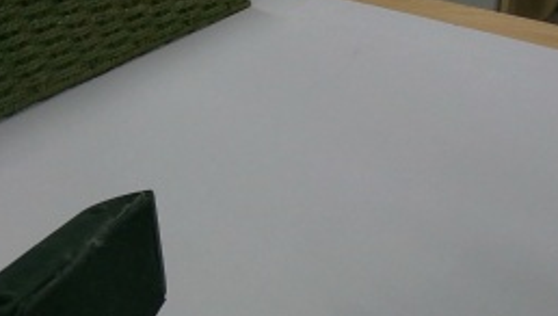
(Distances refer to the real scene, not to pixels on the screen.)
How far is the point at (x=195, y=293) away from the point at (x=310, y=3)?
38.1 cm
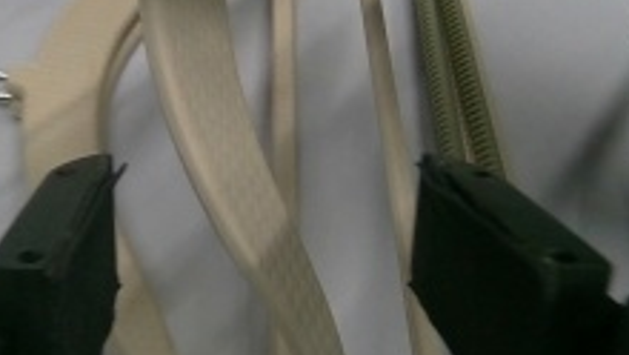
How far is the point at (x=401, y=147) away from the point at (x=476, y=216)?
10.2 cm
